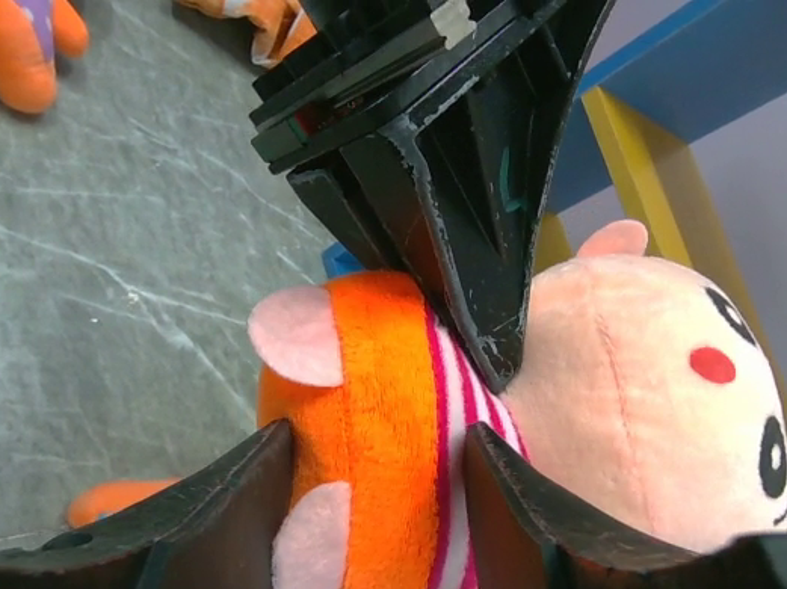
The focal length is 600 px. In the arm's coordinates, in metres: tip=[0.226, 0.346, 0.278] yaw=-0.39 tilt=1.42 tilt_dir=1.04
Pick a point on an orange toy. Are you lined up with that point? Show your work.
Orange toy: at (14, 37)
Spot straight below the gripper: (375, 432)
Gap right in the image ≈ -0.111 m
Gap up in the image ≈ 0.272 m
Image right, in the arm's axes = (cos(yaw), sin(yaw)) = (cos(-0.39), sin(-0.39)) = (0.925, -0.380)
Image up, in the arm's axes = (-sin(yaw), cos(yaw)) = (0.380, 0.925)
Move = gap right · image right + gap up · image up = -0.111 · (0.925, -0.380) + 0.272 · (0.380, 0.925) = (0.001, 0.294) m
New position = tip + move = (0.226, 0.346) + (0.001, 0.294) = (0.227, 0.640) m
Distance to move = √(0.001² + 0.294²) = 0.294 m
Lined up (within 0.02 m)? 0.294 ≥ 0.02, so no
